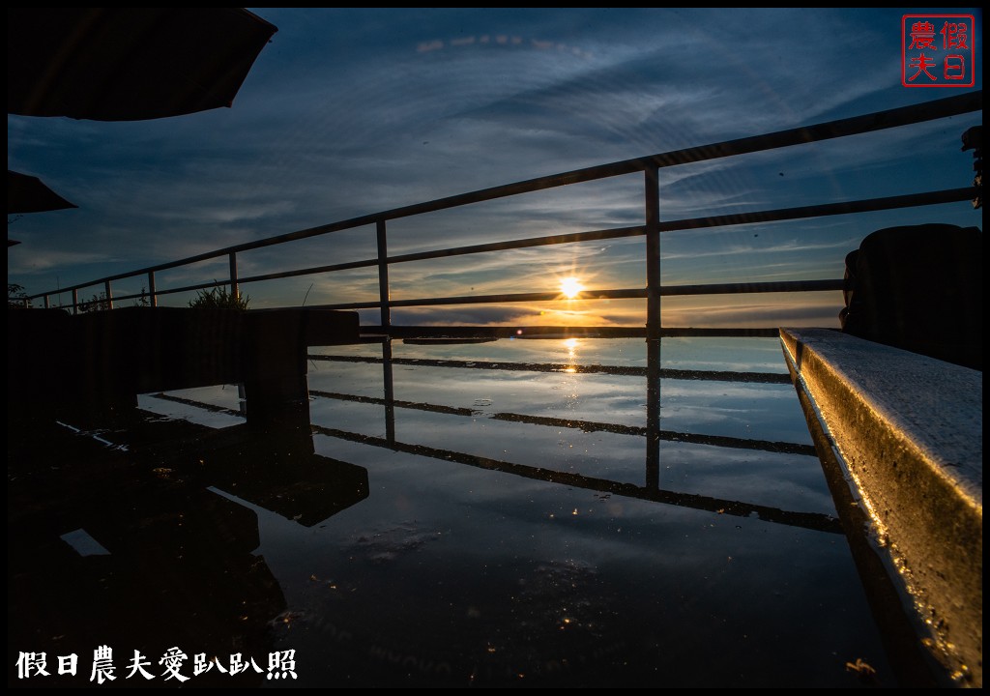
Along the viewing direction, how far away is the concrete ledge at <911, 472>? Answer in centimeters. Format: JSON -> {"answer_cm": 91.8}
